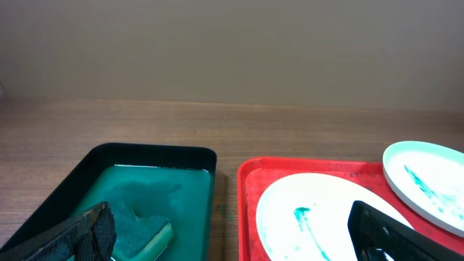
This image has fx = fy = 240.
Sliding the sponge at [141, 228] straight sideways out of the frame, which way is the longer trip, right or left?
right
As a diptych made by cutting this image in two, which panel omits the sponge at [141, 228], right or left?
right
